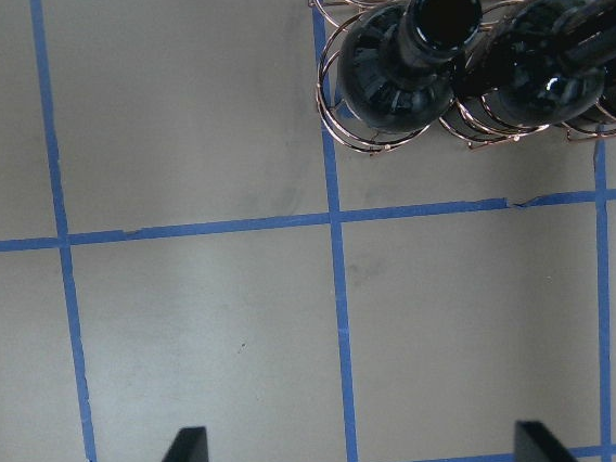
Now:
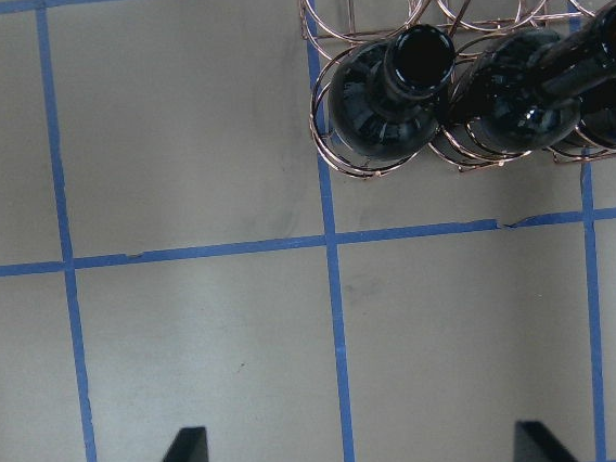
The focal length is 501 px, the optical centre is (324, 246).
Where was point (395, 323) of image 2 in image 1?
[400, 304]
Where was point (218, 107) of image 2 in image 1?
[219, 78]
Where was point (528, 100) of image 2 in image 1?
[552, 68]
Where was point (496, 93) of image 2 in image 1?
[516, 61]
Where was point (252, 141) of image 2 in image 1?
[254, 114]
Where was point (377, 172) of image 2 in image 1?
[387, 146]
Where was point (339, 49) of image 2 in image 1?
[347, 16]
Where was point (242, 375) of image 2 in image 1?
[242, 356]
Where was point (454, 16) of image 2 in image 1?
out of view
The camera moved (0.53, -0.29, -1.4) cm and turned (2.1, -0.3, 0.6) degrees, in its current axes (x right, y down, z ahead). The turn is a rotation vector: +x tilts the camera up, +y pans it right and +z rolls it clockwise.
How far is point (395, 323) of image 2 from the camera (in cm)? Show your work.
Same point in image 1: (400, 304)
Lens distortion: small
Without the rotation = (400, 304) rotated by (-2.1, 0.3, -0.6) degrees = (404, 322)
Disparity in x = 404 - 395 = 9 px, too small to triangulate
Depth by eye ≈ 46.7 cm
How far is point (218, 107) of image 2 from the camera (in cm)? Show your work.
Same point in image 1: (219, 78)
Lens distortion: small
Without the rotation = (219, 78) rotated by (-2.1, 0.3, -0.6) degrees = (221, 99)
Disparity in y = 99 - 107 = -8 px, too small to triangulate
Depth by eye ≈ 45.5 cm
